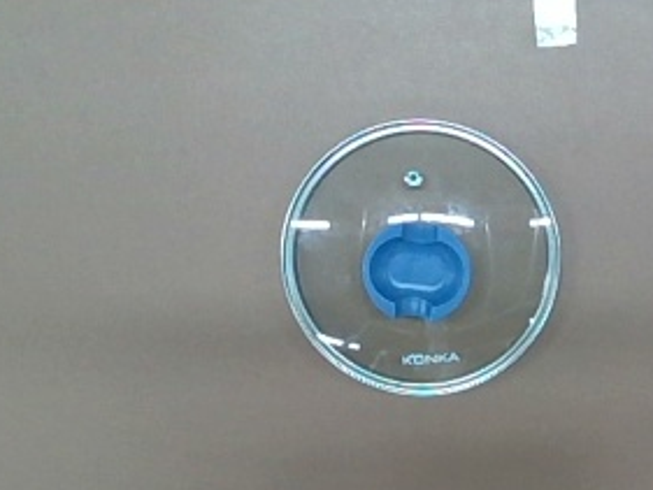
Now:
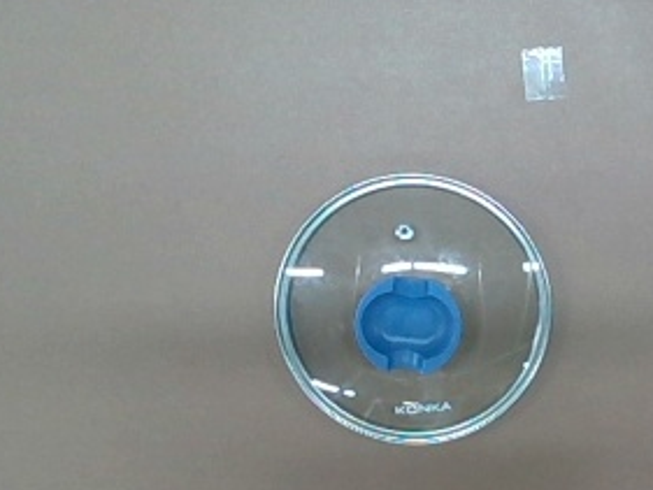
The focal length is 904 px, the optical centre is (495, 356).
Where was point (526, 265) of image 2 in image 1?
[535, 216]
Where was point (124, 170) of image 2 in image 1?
[129, 113]
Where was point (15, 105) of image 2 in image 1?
[18, 45]
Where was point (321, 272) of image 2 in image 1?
[328, 224]
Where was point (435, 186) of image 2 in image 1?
[445, 133]
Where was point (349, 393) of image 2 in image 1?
[355, 346]
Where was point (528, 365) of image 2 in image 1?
[536, 318]
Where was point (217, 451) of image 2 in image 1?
[221, 401]
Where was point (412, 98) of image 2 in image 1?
[422, 42]
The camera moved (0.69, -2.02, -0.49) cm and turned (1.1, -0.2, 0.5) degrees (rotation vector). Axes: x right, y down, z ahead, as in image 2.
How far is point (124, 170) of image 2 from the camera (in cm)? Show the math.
Same point in image 1: (129, 113)
Lens distortion: small
With the camera's turn undone = (129, 113) rotated by (-1.1, 0.2, -0.5) degrees = (132, 135)
Disparity in y = 135 - 170 = -35 px
Pixels from centre = 135 - 356 = -221 px
Depth = (focal length × move down - pixels from centre × move ahead) / disparity = (904 × (-2.02) - (-221) × (-0.49)) / (-35) = (-1826.08 - 108.29) / (-35) = -1934.37 / (-35) = 55.3 cm
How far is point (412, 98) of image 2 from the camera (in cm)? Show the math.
Same point in image 1: (422, 42)
Lens distortion: small
With the camera's turn undone = (422, 42) rotated by (-1.1, 0.2, -0.5) degrees = (423, 62)
Disparity in y = 62 - 98 = -36 px
Pixels from centre = 62 - 356 = -294 px
Depth = (focal length × move down - pixels from centre × move ahead) / disparity = (904 × (-2.02) - (-294) × (-0.49)) / (-36) = (-1826.08 - 144.06) / (-36) = -1970.14 / (-36) = 54.7 cm
